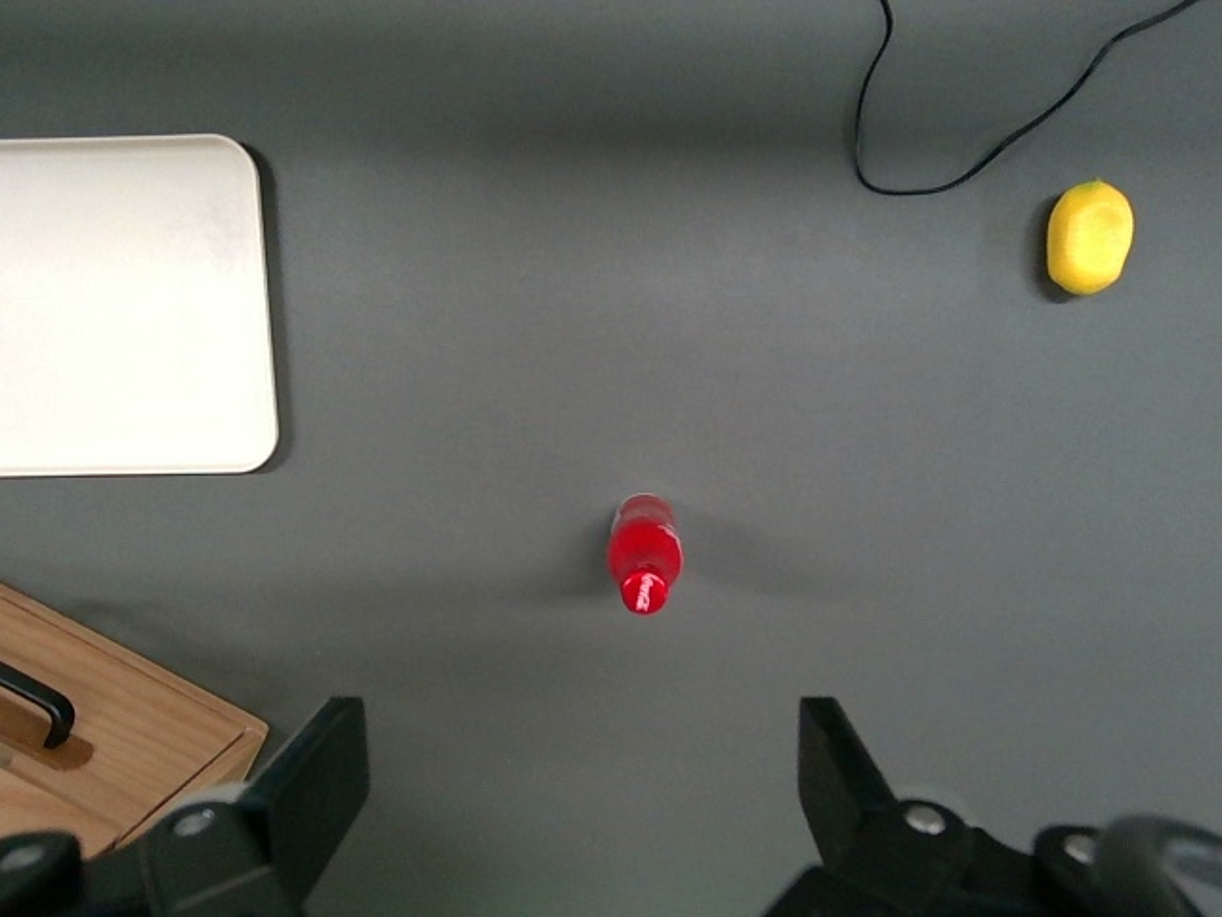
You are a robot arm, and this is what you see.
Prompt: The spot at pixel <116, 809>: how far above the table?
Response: 0.155 meters.

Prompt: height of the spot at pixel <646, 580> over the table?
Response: 0.185 meters.

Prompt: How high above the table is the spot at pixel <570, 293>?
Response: 0.000 meters.

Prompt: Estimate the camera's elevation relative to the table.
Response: 0.601 meters.

